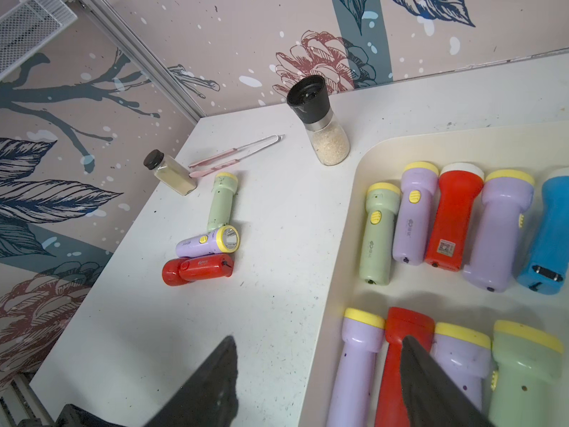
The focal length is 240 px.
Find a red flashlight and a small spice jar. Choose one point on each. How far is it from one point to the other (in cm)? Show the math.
Red flashlight: pixel (184, 270), depth ~ 40.4 cm
Small spice jar: pixel (307, 96), depth ~ 35.4 cm
Gap across the image ~ 32.7 cm
Depth gap = 40.4 - 35.4 = 5.0 cm
Straight-line distance = sqrt(gap across the image**2 + depth gap**2) = sqrt(32.7**2 + 5.0**2) = 33.1 cm
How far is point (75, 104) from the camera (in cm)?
56.1
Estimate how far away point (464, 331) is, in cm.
21.1
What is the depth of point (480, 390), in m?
0.20
